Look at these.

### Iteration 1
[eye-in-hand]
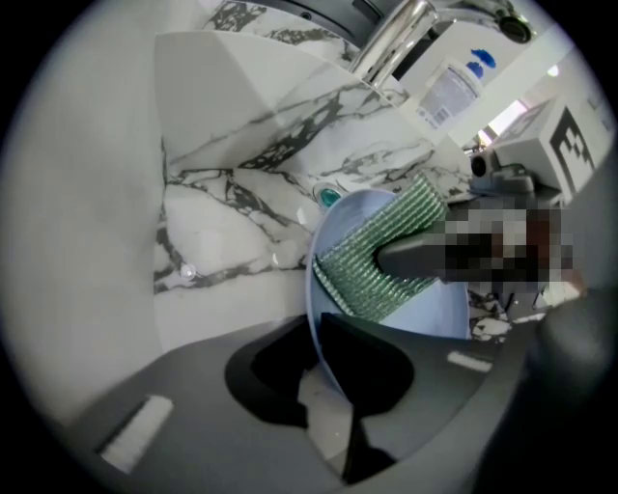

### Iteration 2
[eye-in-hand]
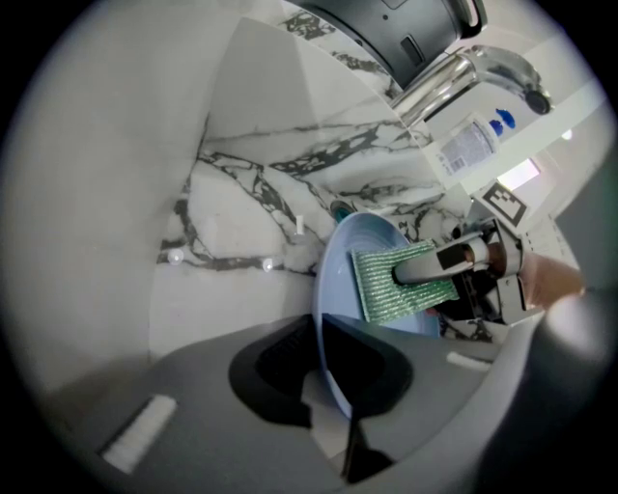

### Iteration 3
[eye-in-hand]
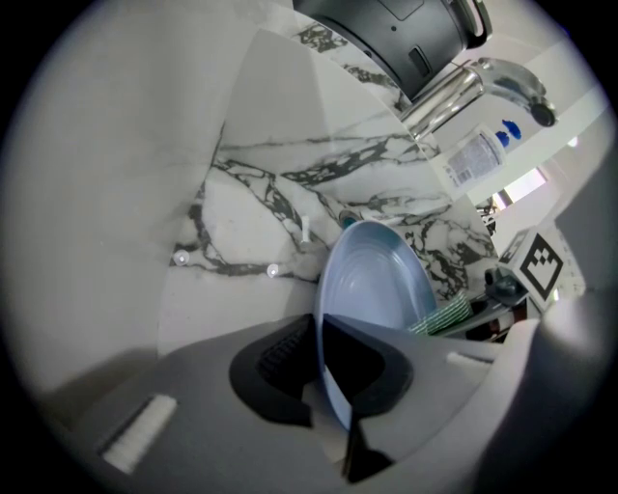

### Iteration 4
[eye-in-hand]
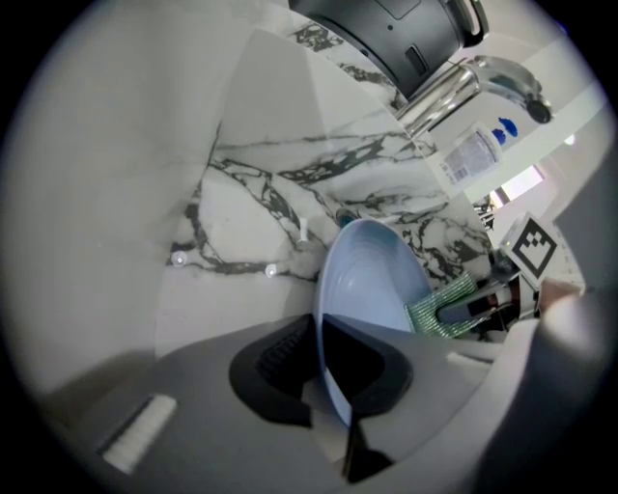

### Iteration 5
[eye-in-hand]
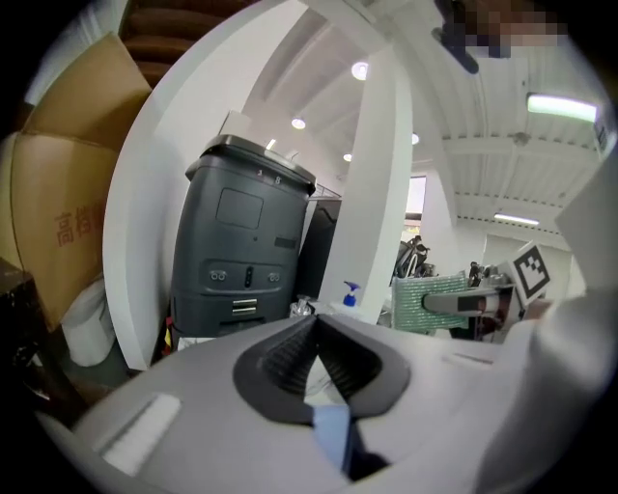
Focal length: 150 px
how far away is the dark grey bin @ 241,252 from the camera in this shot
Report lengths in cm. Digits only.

50.6

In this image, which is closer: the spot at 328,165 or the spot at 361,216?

spot at 361,216

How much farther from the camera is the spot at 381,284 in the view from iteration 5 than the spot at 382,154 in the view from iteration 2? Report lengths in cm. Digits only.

40.6

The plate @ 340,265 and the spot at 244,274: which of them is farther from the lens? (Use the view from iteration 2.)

plate @ 340,265

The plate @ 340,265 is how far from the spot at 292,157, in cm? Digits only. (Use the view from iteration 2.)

13.2

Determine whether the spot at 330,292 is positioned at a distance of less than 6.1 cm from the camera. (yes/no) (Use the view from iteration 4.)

no

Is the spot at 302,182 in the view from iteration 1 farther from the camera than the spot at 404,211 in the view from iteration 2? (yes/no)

no

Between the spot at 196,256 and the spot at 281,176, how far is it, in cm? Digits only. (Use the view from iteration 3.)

13.2

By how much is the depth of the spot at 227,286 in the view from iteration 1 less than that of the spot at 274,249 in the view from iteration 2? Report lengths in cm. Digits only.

2.5

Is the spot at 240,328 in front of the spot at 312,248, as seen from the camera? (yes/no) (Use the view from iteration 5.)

yes

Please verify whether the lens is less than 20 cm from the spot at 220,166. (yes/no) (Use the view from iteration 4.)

yes

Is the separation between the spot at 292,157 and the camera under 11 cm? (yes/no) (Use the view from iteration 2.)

no

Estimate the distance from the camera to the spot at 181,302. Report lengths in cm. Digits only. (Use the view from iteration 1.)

7.8

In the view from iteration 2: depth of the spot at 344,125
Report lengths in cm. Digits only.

11.9

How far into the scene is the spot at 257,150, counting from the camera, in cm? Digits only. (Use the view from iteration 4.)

13.4

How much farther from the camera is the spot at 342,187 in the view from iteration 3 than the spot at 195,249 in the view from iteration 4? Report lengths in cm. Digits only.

10.4

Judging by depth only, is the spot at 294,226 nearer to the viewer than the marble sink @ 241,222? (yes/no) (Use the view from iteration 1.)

no

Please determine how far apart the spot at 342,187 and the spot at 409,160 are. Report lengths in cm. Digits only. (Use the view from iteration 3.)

9.5

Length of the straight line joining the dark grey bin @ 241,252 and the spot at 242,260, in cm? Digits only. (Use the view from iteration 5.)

3.0

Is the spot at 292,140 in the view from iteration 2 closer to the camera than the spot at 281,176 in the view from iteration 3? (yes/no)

yes

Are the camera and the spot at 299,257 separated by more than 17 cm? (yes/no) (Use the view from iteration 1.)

no

